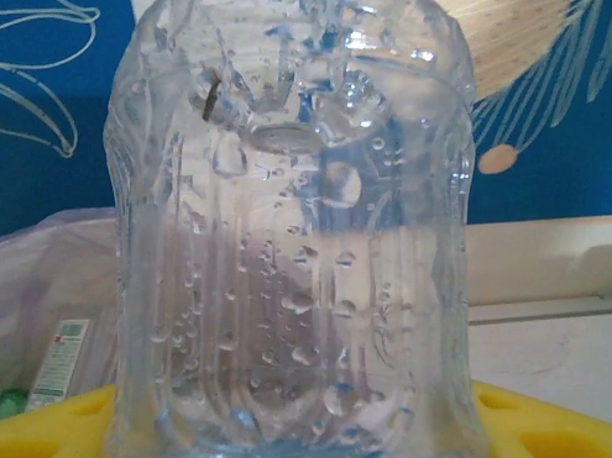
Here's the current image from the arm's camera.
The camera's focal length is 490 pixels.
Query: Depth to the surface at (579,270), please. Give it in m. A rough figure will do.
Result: 0.62 metres
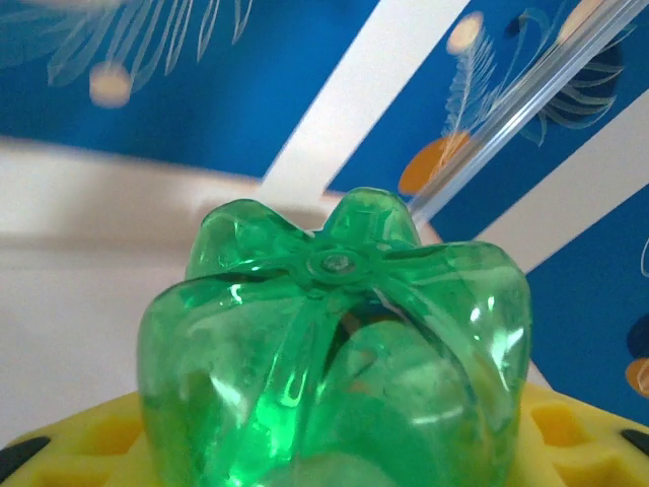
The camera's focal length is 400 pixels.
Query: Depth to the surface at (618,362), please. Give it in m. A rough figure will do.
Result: 0.62 metres
